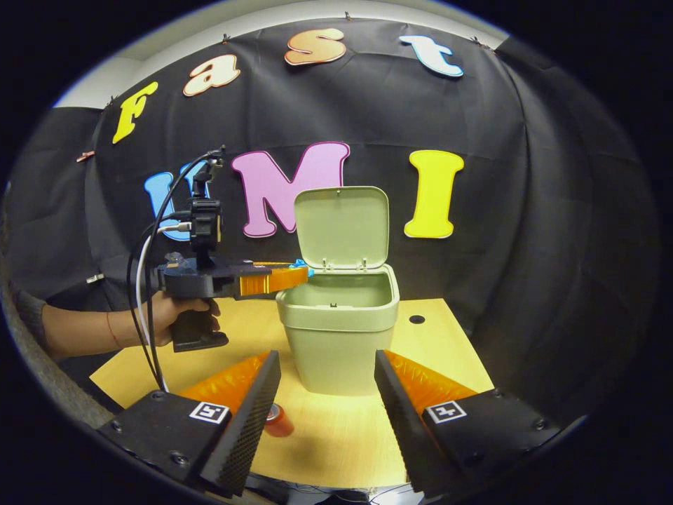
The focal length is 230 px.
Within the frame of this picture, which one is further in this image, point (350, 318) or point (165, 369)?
point (165, 369)

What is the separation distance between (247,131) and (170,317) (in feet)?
2.002

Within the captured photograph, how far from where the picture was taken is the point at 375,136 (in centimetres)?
54.0

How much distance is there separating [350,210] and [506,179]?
1.832ft

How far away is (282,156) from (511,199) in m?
0.742

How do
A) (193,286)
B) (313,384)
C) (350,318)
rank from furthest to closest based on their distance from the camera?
(313,384) → (350,318) → (193,286)

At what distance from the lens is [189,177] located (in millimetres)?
579

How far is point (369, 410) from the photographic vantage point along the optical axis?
0.353 metres

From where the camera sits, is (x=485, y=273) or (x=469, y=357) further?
(x=485, y=273)

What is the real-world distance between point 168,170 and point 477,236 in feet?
3.494

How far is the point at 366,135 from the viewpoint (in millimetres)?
541

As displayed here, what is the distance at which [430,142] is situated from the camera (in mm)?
528

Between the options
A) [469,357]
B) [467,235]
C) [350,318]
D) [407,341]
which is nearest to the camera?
[350,318]

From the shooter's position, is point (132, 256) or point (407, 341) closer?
point (407, 341)

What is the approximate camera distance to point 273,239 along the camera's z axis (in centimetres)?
69.8

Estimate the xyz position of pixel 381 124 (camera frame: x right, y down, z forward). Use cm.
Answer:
(12.6, -40.1, 52.3)

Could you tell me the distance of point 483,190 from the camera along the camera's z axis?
569 millimetres

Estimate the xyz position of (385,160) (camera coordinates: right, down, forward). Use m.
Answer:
(0.138, -0.286, 0.567)

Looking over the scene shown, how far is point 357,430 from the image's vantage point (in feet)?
0.991

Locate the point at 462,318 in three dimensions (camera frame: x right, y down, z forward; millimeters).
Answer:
(520, 301, 788)

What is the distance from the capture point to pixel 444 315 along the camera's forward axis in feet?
2.245

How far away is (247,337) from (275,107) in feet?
2.629

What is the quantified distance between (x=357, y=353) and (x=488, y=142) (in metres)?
0.744
